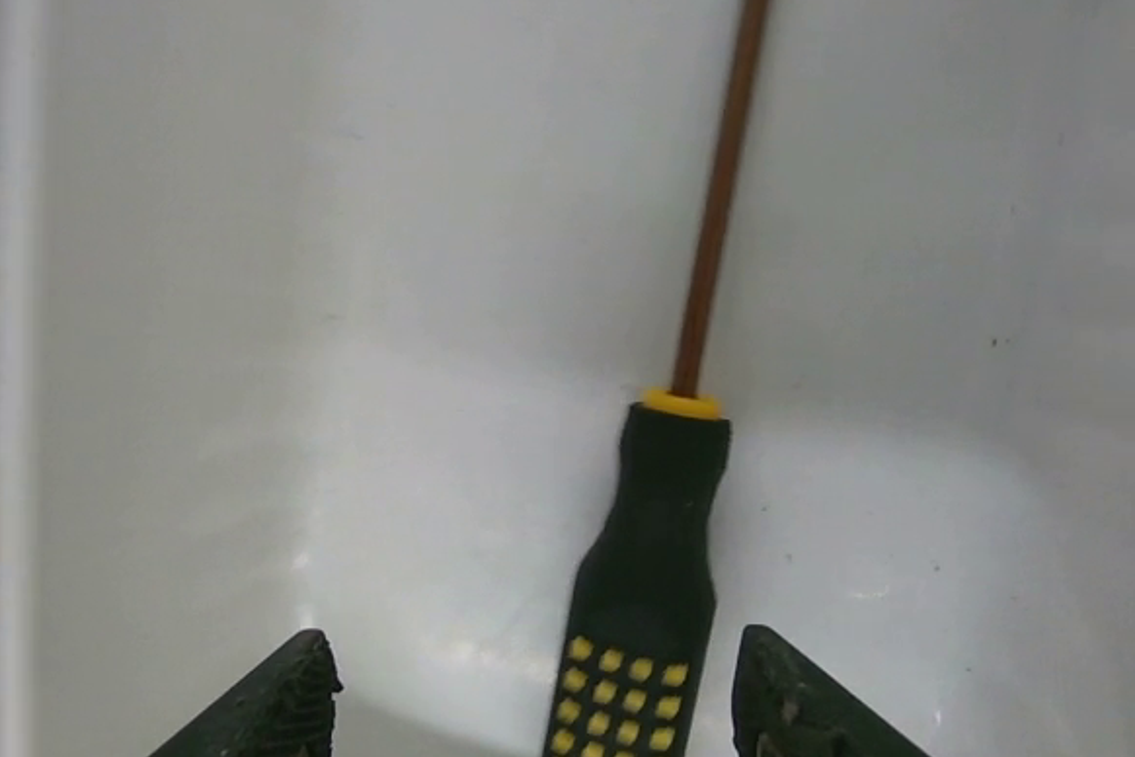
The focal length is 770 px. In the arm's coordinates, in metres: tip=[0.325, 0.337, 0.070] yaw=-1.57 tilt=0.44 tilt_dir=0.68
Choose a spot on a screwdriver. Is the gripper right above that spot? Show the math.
Screwdriver: pixel (642, 590)
Where the gripper would land: (595, 572)
Offset right in the image ~ 0.008 m
Offset up in the image ~ -0.002 m
Image right, in the arm's axes = (cos(yaw), sin(yaw)) = (cos(-1.57), sin(-1.57)) = (0.001, -1.000)
Image up, in the arm's axes = (-sin(yaw), cos(yaw)) = (1.000, 0.001)
Move = offset right * image right + offset up * image up = 0.008 * (0.001, -1.000) + (-0.002) * (1.000, 0.001) = (-0.002, -0.008) m
Target = tip + move = (0.325, 0.337) + (-0.002, -0.008) = (0.323, 0.329) m
Distance to move = sqrt((-0.002)**2 + (-0.008)**2) = 0.008 m
Lined up (within 0.02 m)? 0.008 < 0.02, so yes
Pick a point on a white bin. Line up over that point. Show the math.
White bin: pixel (348, 186)
Where the gripper would land: (595, 572)
Offset right in the image ~ -0.057 m
Offset up in the image ~ 0.070 m
Image right, in the arm's axes = (cos(yaw), sin(yaw)) = (cos(-1.57), sin(-1.57)) = (0.001, -1.000)
Image up, in the arm's axes = (-sin(yaw), cos(yaw)) = (1.000, 0.001)
Move = offset right * image right + offset up * image up = -0.057 * (0.001, -1.000) + 0.070 * (1.000, 0.001) = (0.070, 0.057) m
Target = tip + move = (0.325, 0.337) + (0.070, 0.057) = (0.395, 0.394) m
Distance to move = sqrt(0.070**2 + 0.057**2) = 0.090 m
Lined up to begin with (within 0.02 m)? 0.090 >= 0.02, so no
